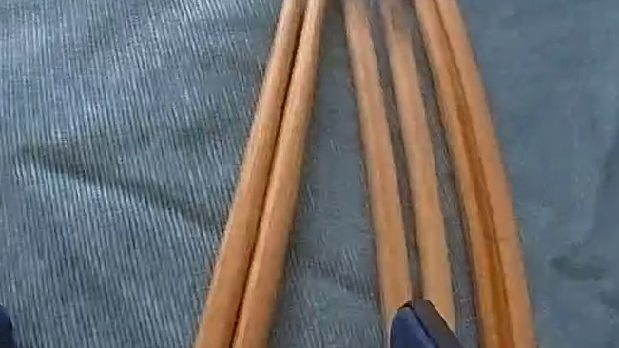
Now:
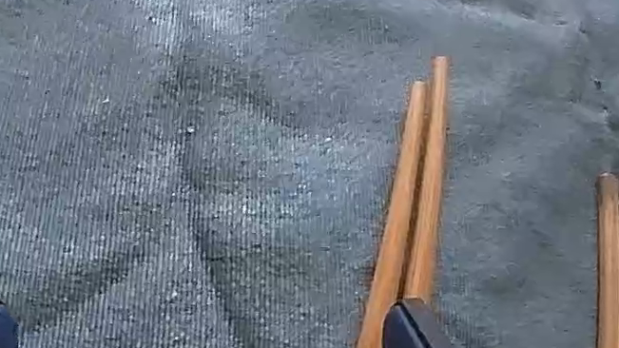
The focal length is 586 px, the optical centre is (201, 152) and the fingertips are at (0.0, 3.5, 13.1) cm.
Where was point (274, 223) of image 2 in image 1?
out of view
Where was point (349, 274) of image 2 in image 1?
[6, 159]
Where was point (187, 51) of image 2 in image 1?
out of view
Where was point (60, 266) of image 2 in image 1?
out of view
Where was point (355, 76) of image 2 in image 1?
out of view
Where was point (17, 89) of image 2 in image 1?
out of view
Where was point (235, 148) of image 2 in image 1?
out of view
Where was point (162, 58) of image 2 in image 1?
out of view
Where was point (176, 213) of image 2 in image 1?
out of view
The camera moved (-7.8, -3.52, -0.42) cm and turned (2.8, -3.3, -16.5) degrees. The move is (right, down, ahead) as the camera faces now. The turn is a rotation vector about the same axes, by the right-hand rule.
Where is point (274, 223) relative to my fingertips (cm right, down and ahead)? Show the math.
In image 1: out of view, so can't triangulate
Depth ≈ 15.1 cm
Right of the camera = (x − centre x) × depth ÷ focal length = (274 − 201) × 15.1 ÷ 586 = 1.9 cm
Down from the camera = (y − centre y) × depth ÷ focal length = (223 − 152) × 15.1 ÷ 586 = 1.8 cm
Offset = (right, down, depth) − fingertips = (1.9, 1.8, 15.1) − (0.0, 3.5, 13.1) = (1.9, -1.7, 2.0) cm
Between the fingers? no
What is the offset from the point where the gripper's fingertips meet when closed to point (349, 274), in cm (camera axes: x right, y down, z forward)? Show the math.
In image 1: (6, 159)
Lens distortion: small
Corrected for the turn = (6, 159) rotated by (-2.8, 3.3, 16.5) degrees = (44, 137)
Disparity in x = 44 − 349 = -305 px
Pixels from centre = 44 − 201 = -157 px
Depth = (focal length × move right − pixels from centre × move ahead) ÷ disparity = (586 × (-7.8) − (-157) × (-0.42)) ÷ (-305) = (-4570.8 − 65.94) ÷ (-305) = -4636.74 ÷ (-305) = 15.2 cm
Right of the camera ≈ 4.0 cm
Down from the camera ≈ 3.3 cm
Offset = (right, down, depth) − fingertips = (4.0, 3.3, 15.2) − (0.0, 3.5, 13.1) = (4.0, -0.2, 2.1) cm
Between the fingers? no
